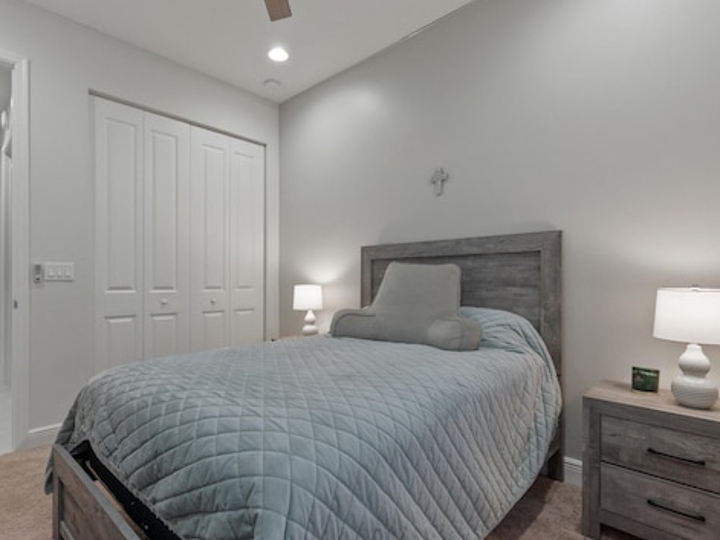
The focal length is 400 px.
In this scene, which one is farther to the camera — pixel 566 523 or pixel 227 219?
pixel 227 219

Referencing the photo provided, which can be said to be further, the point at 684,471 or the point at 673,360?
the point at 673,360

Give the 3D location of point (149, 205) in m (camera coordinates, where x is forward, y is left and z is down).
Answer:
(2.98, 1.61, -0.49)

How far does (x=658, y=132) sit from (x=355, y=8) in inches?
72.7

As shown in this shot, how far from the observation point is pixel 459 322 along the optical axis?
2012 mm

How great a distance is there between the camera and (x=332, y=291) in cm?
337

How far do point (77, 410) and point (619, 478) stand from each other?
214 cm

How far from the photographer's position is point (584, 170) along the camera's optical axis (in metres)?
2.17

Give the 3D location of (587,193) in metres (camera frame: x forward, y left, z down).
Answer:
(2.15, -1.17, -0.40)

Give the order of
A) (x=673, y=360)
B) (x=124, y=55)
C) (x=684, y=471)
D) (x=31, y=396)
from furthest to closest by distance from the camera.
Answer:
(x=124, y=55), (x=31, y=396), (x=673, y=360), (x=684, y=471)

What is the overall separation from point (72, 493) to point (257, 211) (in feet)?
9.06

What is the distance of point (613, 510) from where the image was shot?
1633 millimetres

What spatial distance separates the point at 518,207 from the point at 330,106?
1873 millimetres

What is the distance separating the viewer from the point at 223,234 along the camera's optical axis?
11.4ft

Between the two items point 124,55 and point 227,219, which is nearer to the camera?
point 124,55

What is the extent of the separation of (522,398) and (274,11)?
2313mm

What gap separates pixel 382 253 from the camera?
297 cm

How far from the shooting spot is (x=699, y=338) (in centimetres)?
154

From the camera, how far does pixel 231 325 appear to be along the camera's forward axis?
11.5 feet

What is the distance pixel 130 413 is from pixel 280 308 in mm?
2746

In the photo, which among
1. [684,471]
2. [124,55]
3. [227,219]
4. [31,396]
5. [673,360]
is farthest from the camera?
[227,219]

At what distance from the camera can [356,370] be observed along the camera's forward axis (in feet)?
4.80

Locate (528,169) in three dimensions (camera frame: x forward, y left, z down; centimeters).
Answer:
(235, -95, -57)
